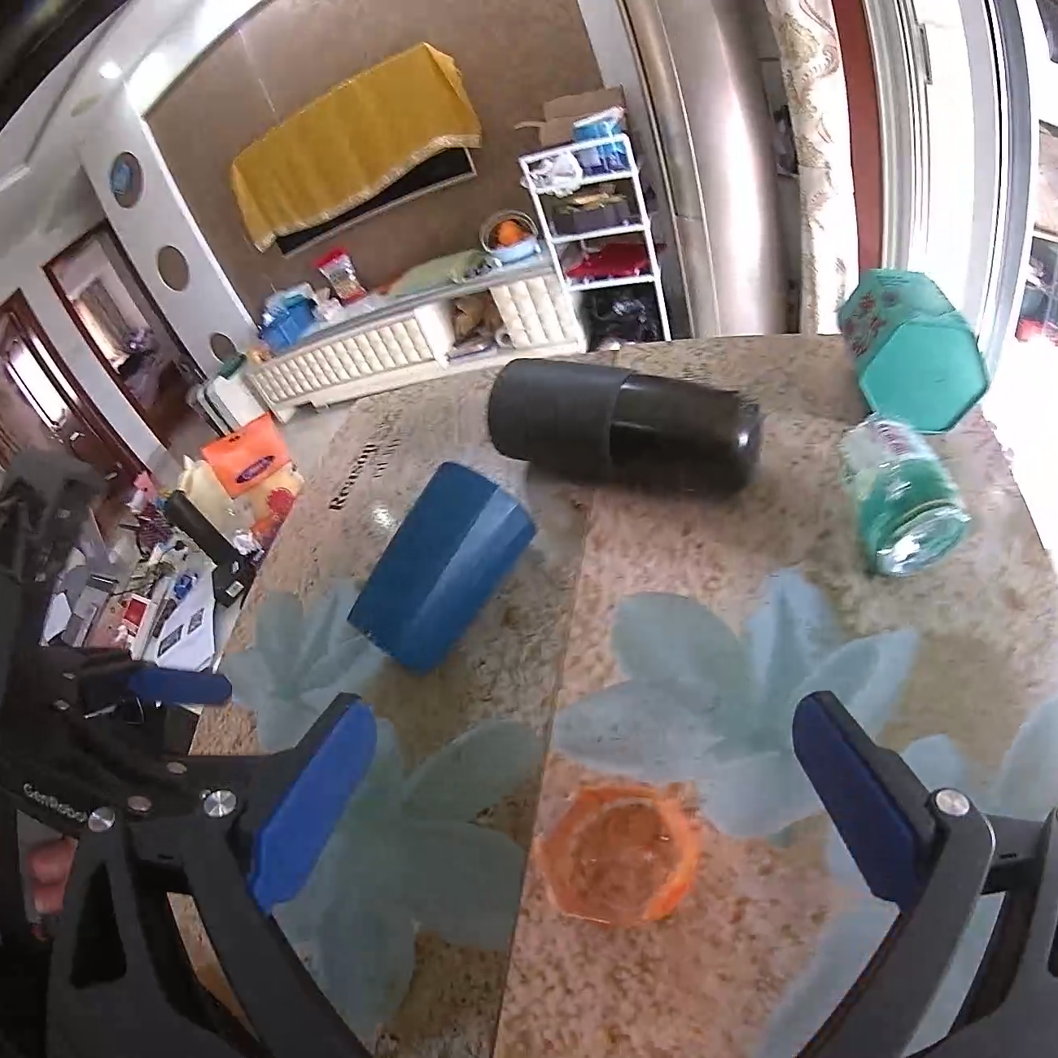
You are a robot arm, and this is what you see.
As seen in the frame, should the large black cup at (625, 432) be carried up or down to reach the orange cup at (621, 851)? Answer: Down.
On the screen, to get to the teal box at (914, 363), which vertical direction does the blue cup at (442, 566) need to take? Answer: Up.
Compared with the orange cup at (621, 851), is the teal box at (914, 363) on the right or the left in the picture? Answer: Right.
